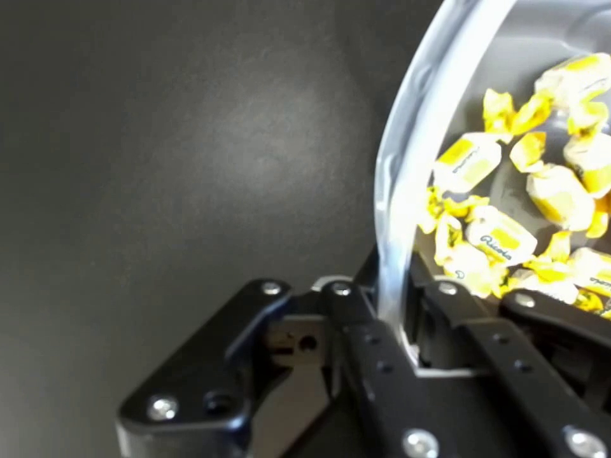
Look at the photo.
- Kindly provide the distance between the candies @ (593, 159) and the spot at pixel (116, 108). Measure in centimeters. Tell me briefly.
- The Euclidean distance from the candies @ (593, 159) to the spot at pixel (116, 108) measures 22.3 cm.
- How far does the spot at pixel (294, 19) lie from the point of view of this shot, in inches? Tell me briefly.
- In camera coordinates, the spot at pixel (294, 19) has a depth of 8.4 in.
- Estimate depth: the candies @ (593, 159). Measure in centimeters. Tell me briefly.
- In this image, the depth of the candies @ (593, 159) is roughly 18.1 cm.
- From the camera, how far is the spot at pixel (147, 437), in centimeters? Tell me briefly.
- The estimated depth of the spot at pixel (147, 437) from the camera is 7.8 cm.
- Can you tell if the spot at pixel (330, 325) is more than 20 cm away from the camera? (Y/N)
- N
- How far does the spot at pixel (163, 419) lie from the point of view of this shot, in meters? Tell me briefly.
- The camera is separated from the spot at pixel (163, 419) by 0.082 m.
